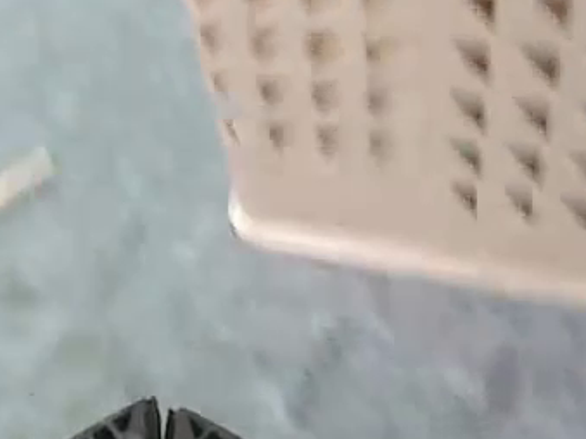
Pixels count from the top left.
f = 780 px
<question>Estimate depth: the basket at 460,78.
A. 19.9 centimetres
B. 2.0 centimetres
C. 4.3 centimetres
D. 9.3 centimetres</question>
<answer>A</answer>
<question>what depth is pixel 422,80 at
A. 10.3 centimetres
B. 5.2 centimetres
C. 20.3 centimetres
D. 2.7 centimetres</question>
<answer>C</answer>
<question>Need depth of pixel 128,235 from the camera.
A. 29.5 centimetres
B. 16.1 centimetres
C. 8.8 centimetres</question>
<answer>A</answer>
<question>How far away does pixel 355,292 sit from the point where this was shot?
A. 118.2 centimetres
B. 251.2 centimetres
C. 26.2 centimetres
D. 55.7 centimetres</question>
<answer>C</answer>
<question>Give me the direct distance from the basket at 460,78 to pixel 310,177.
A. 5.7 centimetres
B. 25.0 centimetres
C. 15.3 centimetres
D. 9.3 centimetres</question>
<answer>A</answer>
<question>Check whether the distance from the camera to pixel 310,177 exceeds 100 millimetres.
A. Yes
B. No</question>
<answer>A</answer>
